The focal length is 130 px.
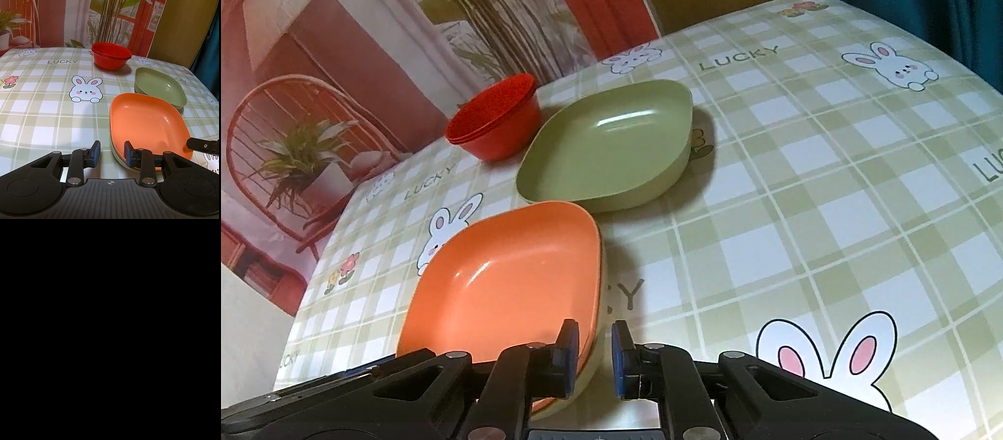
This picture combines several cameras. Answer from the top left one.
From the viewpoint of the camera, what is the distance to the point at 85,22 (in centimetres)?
39.6

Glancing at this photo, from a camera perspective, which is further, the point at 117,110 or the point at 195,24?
the point at 195,24

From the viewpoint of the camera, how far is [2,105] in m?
0.185

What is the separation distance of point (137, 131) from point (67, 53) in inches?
13.35

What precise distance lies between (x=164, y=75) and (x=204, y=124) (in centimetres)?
17.9

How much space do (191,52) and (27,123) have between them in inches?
29.45

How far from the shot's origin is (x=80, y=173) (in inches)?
2.59

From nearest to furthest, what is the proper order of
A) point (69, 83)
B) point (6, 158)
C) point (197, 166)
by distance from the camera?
1. point (197, 166)
2. point (6, 158)
3. point (69, 83)

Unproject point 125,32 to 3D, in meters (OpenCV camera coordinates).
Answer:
(0.061, -0.313, 0.448)

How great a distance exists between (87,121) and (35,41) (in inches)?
18.12

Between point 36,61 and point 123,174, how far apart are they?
36.6cm

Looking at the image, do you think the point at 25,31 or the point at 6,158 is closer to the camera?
the point at 6,158

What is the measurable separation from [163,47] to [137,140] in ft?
1.691

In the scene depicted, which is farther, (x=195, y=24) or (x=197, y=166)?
(x=195, y=24)

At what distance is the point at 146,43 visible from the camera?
0.493 metres

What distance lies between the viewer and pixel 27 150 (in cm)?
14.8

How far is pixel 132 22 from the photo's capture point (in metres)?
0.414

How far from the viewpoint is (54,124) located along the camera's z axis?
0.189 metres

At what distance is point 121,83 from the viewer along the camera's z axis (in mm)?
307

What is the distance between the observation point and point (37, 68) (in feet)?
0.951

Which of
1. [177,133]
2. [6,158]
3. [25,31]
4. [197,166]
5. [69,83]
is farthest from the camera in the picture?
[25,31]

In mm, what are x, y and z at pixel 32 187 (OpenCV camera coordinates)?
(-39, 39, 47)

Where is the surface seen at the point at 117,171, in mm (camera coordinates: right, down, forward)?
(11, 83, 157)
